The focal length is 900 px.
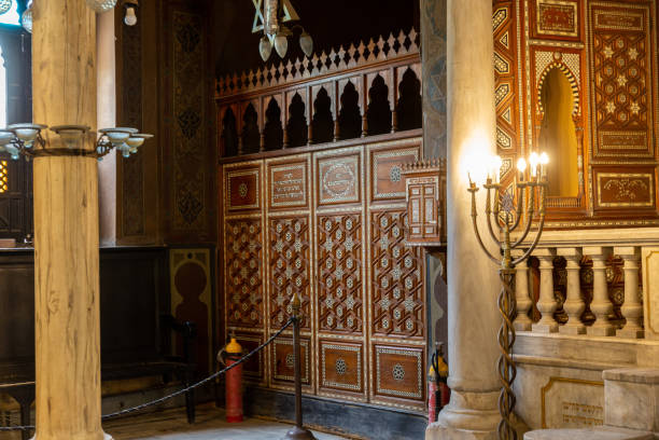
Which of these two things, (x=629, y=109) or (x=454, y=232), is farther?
(x=629, y=109)

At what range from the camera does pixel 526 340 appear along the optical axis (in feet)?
20.8

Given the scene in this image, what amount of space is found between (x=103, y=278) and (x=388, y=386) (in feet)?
9.93

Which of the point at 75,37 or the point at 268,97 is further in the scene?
the point at 268,97

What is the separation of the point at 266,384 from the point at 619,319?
368cm

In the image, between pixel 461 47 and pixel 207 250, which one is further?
pixel 207 250

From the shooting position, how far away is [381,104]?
32.4 feet

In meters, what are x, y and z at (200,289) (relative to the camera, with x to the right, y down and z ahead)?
(-1.39, 0.75, 9.66)

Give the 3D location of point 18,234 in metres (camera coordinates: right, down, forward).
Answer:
(-3.15, 0.15, 9.08)

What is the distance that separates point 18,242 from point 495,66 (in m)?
5.08

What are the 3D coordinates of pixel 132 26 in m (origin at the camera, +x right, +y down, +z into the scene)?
(-2.04, -2.01, 9.31)

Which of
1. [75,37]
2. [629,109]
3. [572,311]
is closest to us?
[75,37]

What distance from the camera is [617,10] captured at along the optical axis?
7.64 metres

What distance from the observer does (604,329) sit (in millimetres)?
5930

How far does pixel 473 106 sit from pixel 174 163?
421 cm

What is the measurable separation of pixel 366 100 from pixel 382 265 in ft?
5.07

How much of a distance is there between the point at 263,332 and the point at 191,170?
193 cm

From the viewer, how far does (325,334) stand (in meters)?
8.68

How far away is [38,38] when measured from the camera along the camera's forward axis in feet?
14.8

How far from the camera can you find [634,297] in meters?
5.75

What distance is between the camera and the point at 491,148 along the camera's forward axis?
20.9 ft

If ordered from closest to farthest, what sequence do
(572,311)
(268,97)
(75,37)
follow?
1. (75,37)
2. (572,311)
3. (268,97)

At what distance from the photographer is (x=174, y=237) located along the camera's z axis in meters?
9.54
